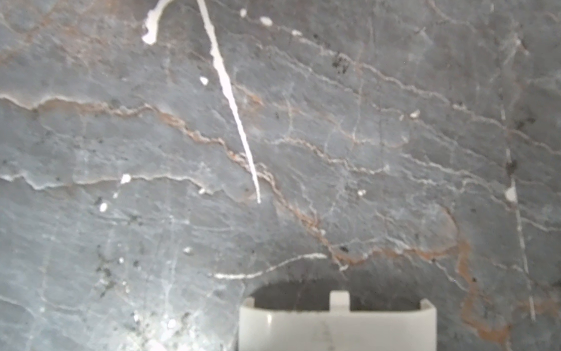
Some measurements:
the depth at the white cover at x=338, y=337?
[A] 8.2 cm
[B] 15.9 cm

[A]

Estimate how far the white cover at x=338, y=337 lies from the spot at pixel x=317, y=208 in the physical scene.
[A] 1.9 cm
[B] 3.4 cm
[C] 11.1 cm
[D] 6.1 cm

[B]

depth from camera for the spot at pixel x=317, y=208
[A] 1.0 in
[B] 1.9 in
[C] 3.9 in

[C]

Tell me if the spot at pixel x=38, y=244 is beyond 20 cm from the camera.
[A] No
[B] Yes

[A]

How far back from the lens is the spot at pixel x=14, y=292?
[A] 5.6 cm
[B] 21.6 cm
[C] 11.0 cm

[C]

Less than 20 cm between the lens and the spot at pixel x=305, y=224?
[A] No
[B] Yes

[B]

